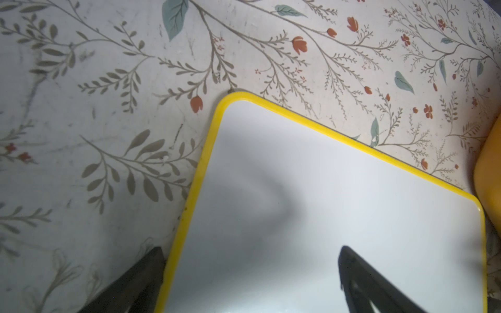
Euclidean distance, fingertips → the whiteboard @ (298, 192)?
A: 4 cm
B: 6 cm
B
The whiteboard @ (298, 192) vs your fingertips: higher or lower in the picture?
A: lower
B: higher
B
